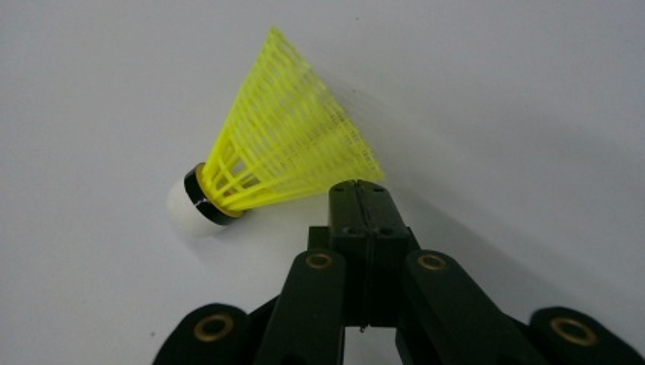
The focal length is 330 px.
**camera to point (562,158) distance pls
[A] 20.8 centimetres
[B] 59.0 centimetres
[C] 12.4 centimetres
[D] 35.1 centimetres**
C

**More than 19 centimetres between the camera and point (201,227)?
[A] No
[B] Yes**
A

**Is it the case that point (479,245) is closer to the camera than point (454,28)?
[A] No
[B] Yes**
B

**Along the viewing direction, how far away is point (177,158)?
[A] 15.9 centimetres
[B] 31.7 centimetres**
A

